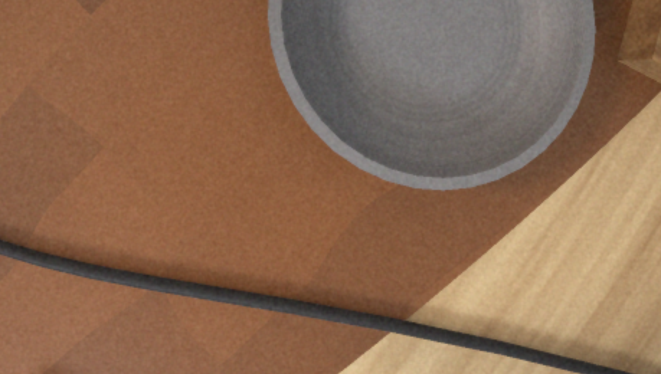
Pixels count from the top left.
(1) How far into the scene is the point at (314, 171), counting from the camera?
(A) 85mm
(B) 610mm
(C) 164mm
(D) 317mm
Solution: (C) 164mm
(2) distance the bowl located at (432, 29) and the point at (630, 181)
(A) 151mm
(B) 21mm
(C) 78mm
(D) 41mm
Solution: (C) 78mm
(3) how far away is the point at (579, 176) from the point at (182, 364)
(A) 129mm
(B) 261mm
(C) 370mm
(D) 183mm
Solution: (A) 129mm
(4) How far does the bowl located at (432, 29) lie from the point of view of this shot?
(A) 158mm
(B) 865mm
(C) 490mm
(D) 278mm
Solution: (A) 158mm
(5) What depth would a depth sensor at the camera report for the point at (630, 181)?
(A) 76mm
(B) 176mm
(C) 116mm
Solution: (B) 176mm
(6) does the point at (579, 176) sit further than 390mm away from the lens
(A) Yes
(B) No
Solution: (B) No
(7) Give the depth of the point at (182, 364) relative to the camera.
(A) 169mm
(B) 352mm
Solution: (A) 169mm
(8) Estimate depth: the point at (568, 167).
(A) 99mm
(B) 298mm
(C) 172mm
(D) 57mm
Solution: (C) 172mm
